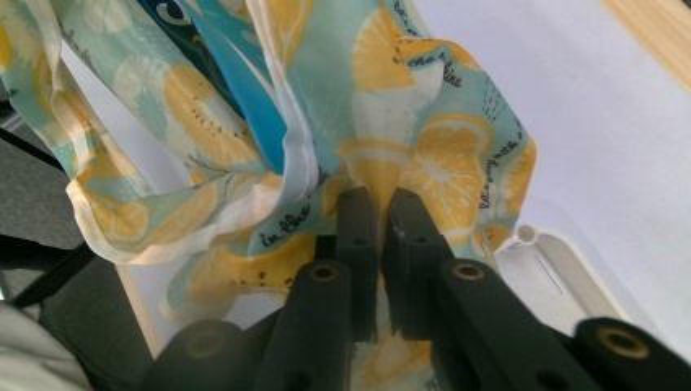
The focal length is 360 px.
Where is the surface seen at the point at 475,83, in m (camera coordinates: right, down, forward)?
(0.041, -0.035, 0.112)

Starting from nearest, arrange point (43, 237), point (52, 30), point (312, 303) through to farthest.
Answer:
point (312, 303) < point (52, 30) < point (43, 237)

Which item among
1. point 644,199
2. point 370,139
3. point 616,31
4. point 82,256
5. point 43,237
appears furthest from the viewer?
point 43,237

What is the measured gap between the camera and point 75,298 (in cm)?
45.2

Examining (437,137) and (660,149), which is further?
(660,149)

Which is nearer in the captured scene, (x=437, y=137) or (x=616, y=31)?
(x=437, y=137)

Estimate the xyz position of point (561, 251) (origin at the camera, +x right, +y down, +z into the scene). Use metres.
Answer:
(0.162, 0.043, 0.263)

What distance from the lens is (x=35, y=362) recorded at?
1.317 feet

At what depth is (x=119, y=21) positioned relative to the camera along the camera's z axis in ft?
0.361

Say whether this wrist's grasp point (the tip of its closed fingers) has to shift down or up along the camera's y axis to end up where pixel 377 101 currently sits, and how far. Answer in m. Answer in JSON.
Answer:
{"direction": "up", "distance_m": 0.031}

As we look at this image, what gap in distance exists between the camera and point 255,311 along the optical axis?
0.308 m

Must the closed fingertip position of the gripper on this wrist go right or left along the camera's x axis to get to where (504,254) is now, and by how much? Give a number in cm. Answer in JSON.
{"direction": "right", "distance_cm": 12.1}

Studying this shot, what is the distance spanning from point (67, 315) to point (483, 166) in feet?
1.742

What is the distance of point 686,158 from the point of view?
285mm

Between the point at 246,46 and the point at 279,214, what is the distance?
0.049 meters

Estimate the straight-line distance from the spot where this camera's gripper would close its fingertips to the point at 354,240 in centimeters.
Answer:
3.5

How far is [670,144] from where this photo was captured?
28.8cm

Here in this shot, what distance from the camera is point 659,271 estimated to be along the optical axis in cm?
27.3

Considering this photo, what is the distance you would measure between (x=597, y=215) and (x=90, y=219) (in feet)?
1.102

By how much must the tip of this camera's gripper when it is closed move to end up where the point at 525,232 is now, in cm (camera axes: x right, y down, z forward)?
(12.3, 2.1, 14.6)

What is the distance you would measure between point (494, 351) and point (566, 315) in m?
0.282

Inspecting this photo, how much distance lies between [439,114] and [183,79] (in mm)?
79

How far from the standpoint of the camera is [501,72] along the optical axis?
31.8 cm

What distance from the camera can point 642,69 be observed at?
0.302m

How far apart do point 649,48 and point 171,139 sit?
1.277ft

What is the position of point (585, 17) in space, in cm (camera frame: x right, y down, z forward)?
(21.7, -16.0, 31.6)

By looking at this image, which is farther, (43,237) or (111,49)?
(43,237)
